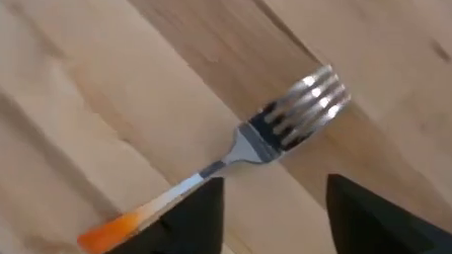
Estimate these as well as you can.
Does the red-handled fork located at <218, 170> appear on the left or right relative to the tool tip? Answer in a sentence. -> To reach the red-handled fork located at <218, 170>, the hand has to go left.
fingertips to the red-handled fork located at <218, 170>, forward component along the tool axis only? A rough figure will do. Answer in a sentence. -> The remaining forward travel before the fingers are even with the red-handled fork located at <218, 170> is 5 cm.
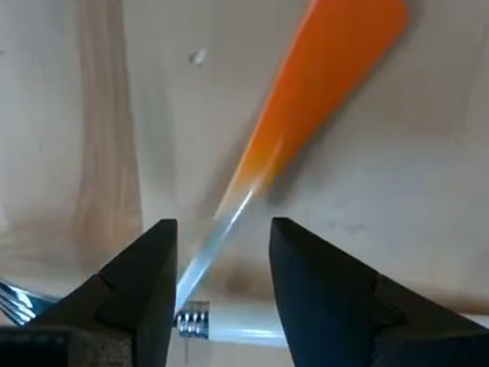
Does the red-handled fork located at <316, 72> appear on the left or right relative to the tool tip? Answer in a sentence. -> To reach the red-handled fork located at <316, 72>, the hand has to go right.
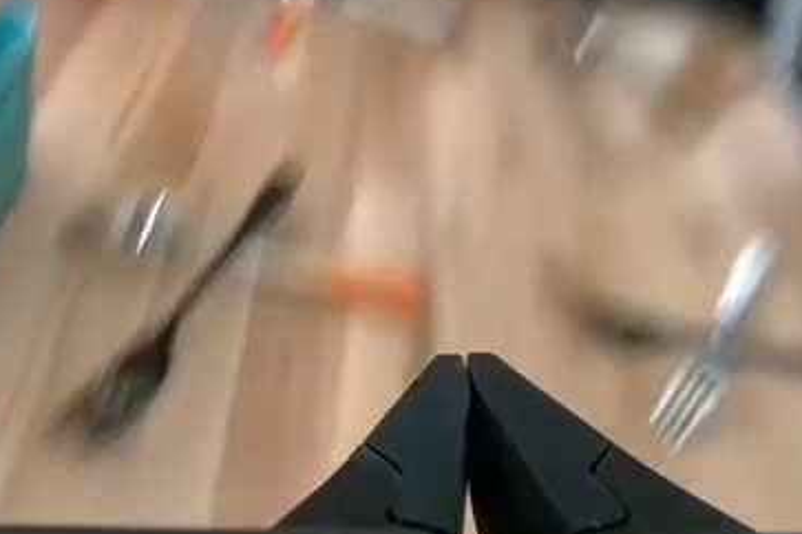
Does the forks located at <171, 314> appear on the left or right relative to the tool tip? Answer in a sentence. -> To reach the forks located at <171, 314>, the hand has to go left.
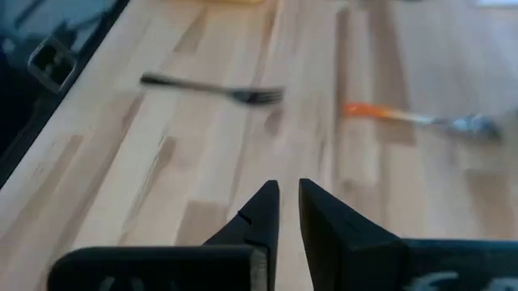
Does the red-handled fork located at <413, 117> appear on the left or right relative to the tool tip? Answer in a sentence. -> To reach the red-handled fork located at <413, 117>, the hand has to go right.
